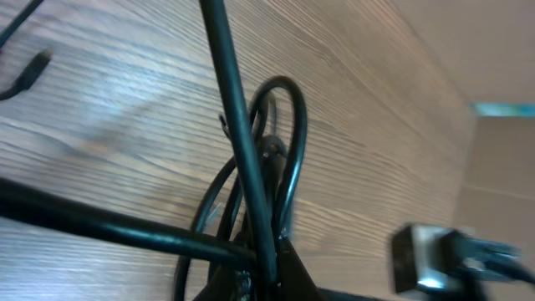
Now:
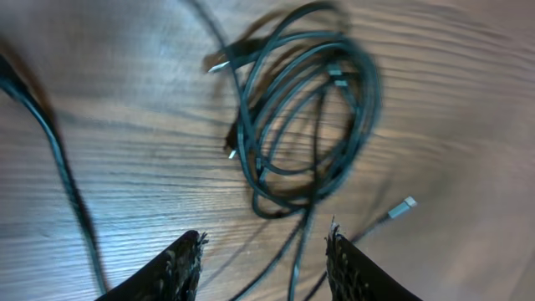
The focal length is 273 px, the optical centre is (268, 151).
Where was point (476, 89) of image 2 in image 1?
[345, 172]
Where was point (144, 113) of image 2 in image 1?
[114, 153]
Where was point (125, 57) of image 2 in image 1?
[111, 119]
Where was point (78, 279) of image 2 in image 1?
[27, 272]
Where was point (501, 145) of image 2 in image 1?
[374, 216]
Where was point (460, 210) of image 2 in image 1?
[348, 267]
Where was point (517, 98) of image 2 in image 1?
[378, 182]
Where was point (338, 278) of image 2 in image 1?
on the gripper
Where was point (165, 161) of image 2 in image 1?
[119, 187]
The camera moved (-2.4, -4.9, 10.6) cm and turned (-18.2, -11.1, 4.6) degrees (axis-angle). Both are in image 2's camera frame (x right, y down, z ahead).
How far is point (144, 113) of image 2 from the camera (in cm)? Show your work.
Same point in image 1: (114, 153)
Lens distortion: small
Corrected for the turn = (114, 153) rotated by (18.2, 11.1, -4.6) degrees = (170, 77)
Shift in y = 77 - 113 = -36 px
Pixels from centre = 77 - 151 = -74 px
Depth = (focal length × move down - pixels from centre × move ahead) / shift = (273 × (-4.9) - (-74) × 10.6) / (-36) = (-1337.7 - (-784.4)) / (-36) = -553.3 / (-36) = 15.4 cm
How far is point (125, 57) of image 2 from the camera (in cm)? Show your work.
Same point in image 1: (111, 119)
Lens distortion: small
Corrected for the turn = (111, 119) rotated by (18.2, 11.1, -4.6) degrees = (160, 43)
Shift in x = 160 - 125 = 35 px
Pixels from centre = 160 - 268 = -108 px
Depth = (focal length × move right - pixels from centre × move ahead) / shift = (273 × (-2.4) - (-108) × 10.6) / 35 = (-655.2 - (-1144.8)) / 35 = 489.6 / 35 = 14.0 cm
